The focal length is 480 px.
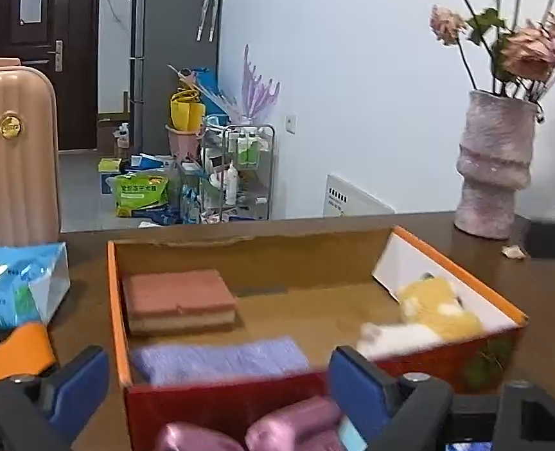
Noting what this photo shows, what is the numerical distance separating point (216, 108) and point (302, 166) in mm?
826

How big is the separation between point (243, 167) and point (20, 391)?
2052 millimetres

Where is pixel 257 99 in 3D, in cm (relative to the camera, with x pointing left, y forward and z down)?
(9.6, 240.3, -64.3)

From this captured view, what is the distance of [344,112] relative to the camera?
1642 millimetres

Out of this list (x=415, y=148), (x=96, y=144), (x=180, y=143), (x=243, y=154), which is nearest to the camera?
(x=415, y=148)

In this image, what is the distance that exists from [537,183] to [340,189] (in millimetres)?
844

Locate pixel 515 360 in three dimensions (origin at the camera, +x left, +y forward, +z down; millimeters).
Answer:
(-245, 431, 133)

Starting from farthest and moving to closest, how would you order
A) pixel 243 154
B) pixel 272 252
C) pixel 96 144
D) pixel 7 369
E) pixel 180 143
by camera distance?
pixel 96 144 > pixel 180 143 > pixel 243 154 > pixel 272 252 > pixel 7 369

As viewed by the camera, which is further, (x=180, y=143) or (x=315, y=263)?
(x=180, y=143)

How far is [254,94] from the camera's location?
242.6 centimetres

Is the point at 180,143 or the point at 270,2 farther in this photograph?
the point at 180,143

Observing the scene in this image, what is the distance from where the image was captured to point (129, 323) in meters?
0.405

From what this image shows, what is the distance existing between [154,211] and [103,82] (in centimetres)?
226.2

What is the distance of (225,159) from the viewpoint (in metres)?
2.232

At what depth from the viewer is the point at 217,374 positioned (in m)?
0.316

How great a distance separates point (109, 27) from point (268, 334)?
4578mm

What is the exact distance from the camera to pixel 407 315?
0.420m

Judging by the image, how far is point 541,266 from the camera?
66.5 cm

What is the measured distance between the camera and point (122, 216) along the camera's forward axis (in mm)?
2821

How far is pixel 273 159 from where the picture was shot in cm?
224.1

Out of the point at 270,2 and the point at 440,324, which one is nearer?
the point at 440,324

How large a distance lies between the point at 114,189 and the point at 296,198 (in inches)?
51.90

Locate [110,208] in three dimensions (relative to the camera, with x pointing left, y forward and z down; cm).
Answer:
(107.9, 298.5, -11.4)
